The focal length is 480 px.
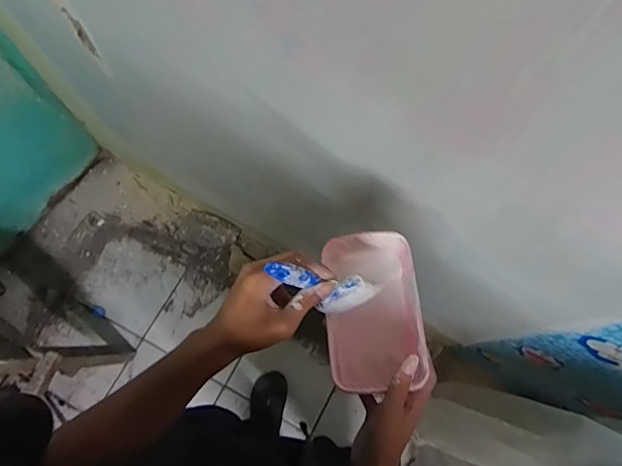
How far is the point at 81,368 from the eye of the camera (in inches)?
50.79

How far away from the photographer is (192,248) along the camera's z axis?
1619 millimetres

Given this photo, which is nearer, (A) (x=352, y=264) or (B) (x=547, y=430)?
(A) (x=352, y=264)

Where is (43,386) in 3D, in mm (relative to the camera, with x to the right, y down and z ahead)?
(-612, 351, 1092)

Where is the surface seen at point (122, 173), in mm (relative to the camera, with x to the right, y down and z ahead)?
(-673, -215, 1705)

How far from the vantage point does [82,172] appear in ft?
5.466

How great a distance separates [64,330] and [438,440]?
47.14 inches

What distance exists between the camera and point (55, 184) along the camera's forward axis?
1593 mm

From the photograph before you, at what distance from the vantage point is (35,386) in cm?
108.5

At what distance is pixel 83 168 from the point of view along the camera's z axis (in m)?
1.660

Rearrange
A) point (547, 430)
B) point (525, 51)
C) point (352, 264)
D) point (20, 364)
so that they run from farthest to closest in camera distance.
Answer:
point (20, 364) > point (547, 430) > point (352, 264) > point (525, 51)

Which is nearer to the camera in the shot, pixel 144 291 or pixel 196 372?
pixel 196 372

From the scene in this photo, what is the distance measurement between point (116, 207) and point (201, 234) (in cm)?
33.5

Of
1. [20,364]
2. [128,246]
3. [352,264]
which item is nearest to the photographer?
[352,264]

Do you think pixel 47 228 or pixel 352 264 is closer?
pixel 352 264

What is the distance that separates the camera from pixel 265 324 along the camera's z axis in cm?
45.4

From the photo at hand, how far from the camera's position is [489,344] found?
125.8 cm

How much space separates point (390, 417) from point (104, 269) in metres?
1.347

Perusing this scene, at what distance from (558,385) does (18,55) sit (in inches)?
63.39

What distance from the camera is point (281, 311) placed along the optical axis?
0.459 meters

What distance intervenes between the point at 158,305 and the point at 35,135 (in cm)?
62.8

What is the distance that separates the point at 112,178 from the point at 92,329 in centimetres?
53.6

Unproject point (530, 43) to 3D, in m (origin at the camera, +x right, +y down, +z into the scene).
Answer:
(0.173, -0.150, 0.377)
